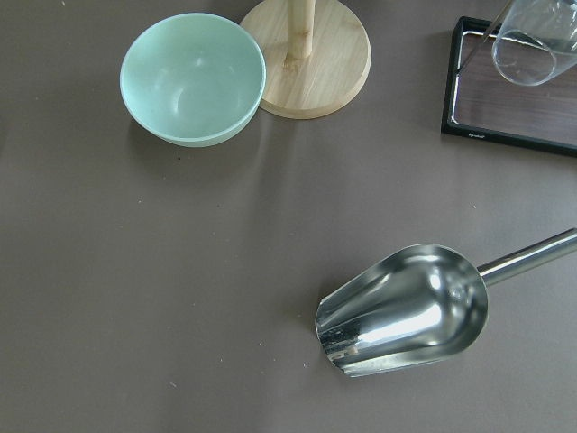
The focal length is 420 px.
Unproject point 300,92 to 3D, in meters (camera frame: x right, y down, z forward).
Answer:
(0.011, -0.127, 0.433)

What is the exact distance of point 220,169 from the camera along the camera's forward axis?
0.423 m

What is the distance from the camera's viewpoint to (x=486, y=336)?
0.387 meters

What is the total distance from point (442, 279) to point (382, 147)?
0.146 meters

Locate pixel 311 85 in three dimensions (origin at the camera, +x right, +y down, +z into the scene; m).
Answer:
(0.023, -0.136, 0.435)

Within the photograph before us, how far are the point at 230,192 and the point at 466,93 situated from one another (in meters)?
0.269

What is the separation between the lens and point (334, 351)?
0.373 metres

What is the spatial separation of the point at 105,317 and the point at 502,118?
442mm

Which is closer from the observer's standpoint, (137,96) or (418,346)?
(418,346)

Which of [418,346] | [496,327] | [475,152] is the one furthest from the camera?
[475,152]

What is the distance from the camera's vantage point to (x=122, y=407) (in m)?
0.370

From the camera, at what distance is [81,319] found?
0.387 meters

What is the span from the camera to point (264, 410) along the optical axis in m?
0.370

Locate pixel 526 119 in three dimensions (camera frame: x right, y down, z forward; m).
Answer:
(0.247, -0.100, 0.435)

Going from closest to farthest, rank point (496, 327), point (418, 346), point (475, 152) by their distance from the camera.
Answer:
point (418, 346)
point (496, 327)
point (475, 152)

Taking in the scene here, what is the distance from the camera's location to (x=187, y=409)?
370 millimetres

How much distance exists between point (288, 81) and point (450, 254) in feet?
0.772

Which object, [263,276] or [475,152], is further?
[475,152]

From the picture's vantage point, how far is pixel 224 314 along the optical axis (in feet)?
1.279

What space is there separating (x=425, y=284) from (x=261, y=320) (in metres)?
0.152

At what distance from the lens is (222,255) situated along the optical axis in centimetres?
40.3

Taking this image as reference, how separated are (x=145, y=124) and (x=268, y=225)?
14.7cm

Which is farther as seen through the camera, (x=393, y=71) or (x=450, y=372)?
(x=393, y=71)
